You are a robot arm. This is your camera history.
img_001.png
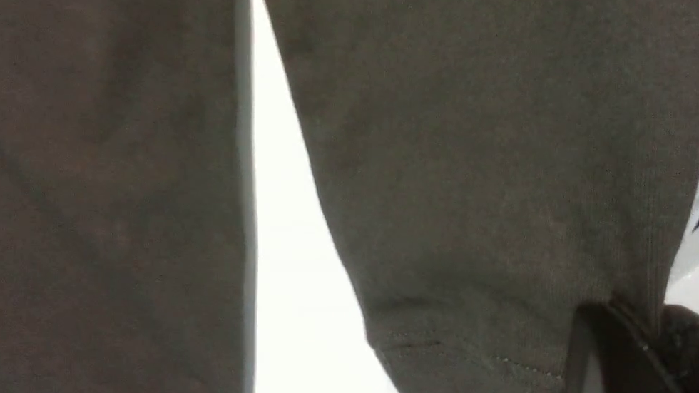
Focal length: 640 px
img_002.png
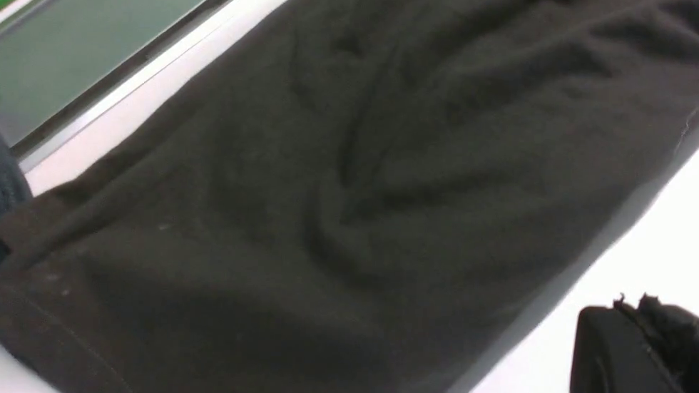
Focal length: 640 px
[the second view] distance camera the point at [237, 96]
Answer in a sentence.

In camera coordinates, the point at [237, 96] has a depth of 0.383 meters.

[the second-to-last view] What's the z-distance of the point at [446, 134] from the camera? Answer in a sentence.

From where the picture was taken, the point at [446, 134] is about 0.181 meters away.

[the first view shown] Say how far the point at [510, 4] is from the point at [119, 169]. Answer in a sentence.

distance from the point at [510, 4] to the point at [119, 169] is roughly 0.130 meters

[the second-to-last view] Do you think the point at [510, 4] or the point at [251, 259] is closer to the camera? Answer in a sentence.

Depth-wise, of the point at [510, 4] and the point at [251, 259], the nearer is the point at [510, 4].

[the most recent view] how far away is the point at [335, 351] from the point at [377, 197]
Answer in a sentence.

The estimated distance from the point at [335, 351] to the point at [377, 197] is 0.083 meters.

